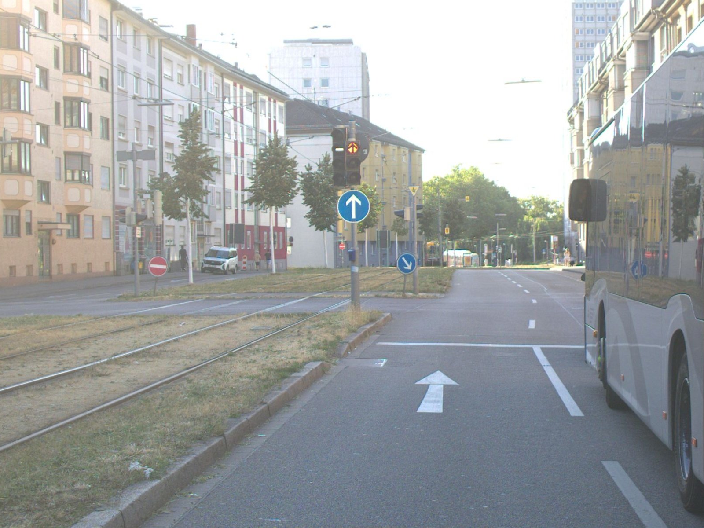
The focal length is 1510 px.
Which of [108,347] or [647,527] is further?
[108,347]

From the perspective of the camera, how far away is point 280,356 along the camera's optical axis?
20371mm

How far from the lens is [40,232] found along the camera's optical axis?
231 ft

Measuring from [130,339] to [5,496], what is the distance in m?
16.7

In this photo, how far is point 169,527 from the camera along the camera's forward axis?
318 inches

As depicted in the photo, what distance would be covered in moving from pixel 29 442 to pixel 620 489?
14.8 feet

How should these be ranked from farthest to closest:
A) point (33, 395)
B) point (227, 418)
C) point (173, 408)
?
point (33, 395) → point (173, 408) → point (227, 418)

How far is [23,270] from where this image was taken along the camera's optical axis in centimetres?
6812

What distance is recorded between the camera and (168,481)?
8.85 metres

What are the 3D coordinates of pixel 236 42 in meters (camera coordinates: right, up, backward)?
(-2.21, 4.21, -28.85)

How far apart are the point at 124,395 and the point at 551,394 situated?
14.8 feet

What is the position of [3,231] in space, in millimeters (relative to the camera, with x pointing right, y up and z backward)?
(-15162, 1390, -65669)

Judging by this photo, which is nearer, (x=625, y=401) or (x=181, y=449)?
(x=181, y=449)

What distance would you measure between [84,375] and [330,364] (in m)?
2.94

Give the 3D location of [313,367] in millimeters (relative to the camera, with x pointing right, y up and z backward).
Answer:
(-455, -1194, -17598)

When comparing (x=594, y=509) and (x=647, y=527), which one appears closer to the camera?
(x=647, y=527)

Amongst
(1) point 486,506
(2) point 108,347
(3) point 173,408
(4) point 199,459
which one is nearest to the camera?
(1) point 486,506

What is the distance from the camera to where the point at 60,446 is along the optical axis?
11.0 metres

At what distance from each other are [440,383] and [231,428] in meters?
6.42

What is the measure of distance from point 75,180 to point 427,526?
6981 centimetres

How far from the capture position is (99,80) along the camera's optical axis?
255ft

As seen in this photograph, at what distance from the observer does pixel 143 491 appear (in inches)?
338

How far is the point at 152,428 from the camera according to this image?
11.5 meters
